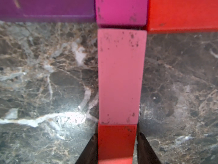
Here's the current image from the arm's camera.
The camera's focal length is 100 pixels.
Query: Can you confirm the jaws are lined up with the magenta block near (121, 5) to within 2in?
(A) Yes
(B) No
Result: (B)
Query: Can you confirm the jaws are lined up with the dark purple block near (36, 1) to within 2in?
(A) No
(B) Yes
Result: (A)
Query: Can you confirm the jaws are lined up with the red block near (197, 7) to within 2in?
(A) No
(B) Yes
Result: (A)
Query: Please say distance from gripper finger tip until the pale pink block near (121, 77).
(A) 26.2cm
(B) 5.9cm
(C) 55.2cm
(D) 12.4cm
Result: (B)
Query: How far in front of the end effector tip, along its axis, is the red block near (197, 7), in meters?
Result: 0.007m.
